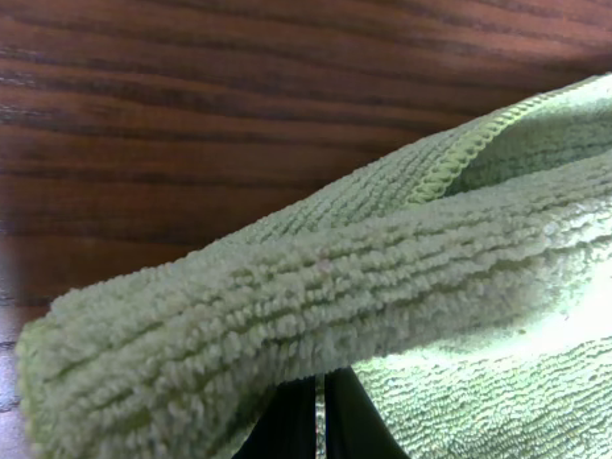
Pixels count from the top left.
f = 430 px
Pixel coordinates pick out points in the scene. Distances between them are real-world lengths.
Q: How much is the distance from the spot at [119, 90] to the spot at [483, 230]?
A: About 7.3 centimetres
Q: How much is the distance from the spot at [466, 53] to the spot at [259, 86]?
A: About 5.2 centimetres
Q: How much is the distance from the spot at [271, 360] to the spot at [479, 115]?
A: About 7.7 centimetres
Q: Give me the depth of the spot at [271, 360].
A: About 7.2 centimetres
